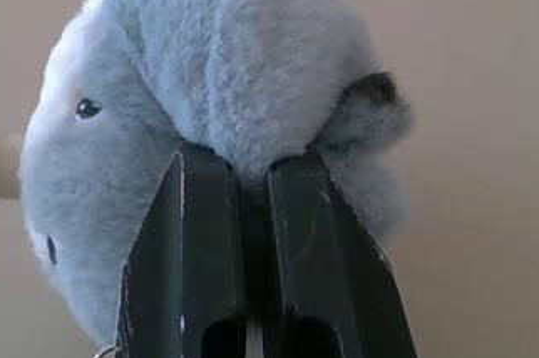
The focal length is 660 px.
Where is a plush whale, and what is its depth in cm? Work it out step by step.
Position in the image: (198, 79)
Edges: (21, 188), (374, 56)
Apparent size = √((374 − 21)² + (188 − 56)²) = 377 px
True size ≈ 6.9 cm
Depth = focal length × true size / apparent size = 660 × 6.9 / 377 = 12.1 cm
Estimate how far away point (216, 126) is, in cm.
10.9
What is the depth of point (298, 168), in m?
0.105
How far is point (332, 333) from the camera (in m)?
0.079
